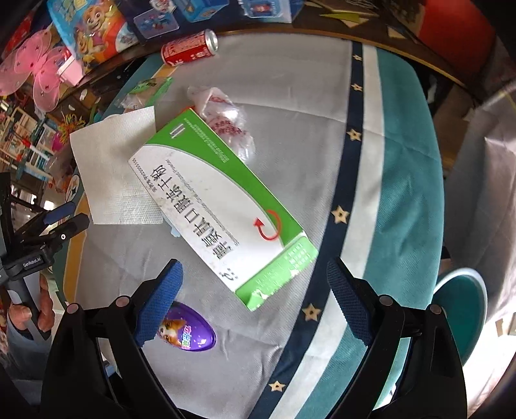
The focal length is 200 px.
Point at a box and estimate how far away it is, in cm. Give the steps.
Position in the image: (223, 209)
Opposite edges: (186, 241), (257, 177)
Size in pixels = sqrt((257 - 186)^2 + (241 - 177)^2) = 96 px
Actual size: about 7.0 cm
Depth = focal length * actual size / size in pixels = 200 * 7.0 / 96 = 14.6 cm
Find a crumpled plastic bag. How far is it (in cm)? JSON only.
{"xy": [226, 122], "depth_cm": 17.8}
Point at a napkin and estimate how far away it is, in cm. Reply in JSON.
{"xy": [113, 168], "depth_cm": 19.1}
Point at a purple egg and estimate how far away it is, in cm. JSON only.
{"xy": [190, 332], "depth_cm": 14.6}
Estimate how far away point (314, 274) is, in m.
0.157
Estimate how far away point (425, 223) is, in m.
0.145
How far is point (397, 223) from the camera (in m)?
0.153
